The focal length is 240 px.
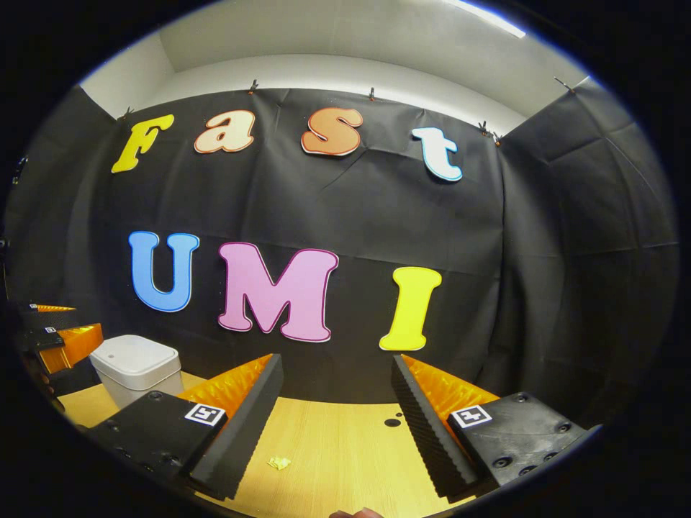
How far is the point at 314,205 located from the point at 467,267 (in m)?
0.604

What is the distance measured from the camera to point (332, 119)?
743 mm

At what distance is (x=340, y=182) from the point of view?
2.421 ft

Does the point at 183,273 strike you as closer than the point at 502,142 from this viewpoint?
Yes

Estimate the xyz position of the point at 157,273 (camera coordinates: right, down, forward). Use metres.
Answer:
(-0.585, 0.048, 0.550)

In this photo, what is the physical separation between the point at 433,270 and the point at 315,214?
17.80 inches

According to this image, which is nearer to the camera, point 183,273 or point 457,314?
point 183,273

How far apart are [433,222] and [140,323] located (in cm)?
108.3

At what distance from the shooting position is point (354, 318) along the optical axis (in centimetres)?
72.6

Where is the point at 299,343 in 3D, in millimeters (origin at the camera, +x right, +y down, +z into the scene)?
(-149, 314, 700)

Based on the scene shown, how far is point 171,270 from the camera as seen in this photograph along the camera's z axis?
22.94 inches

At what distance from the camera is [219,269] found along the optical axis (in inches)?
26.73

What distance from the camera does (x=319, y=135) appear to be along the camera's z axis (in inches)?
28.95

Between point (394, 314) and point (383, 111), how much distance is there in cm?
90.4

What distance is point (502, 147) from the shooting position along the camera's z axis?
0.831 meters

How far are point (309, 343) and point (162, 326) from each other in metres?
0.511

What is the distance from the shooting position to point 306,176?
0.719m

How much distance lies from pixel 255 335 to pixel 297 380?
0.237 metres

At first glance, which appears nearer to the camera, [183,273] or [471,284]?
[183,273]

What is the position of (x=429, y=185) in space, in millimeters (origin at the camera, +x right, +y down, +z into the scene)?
(313, -309, 780)

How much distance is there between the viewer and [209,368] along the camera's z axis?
64.9 centimetres
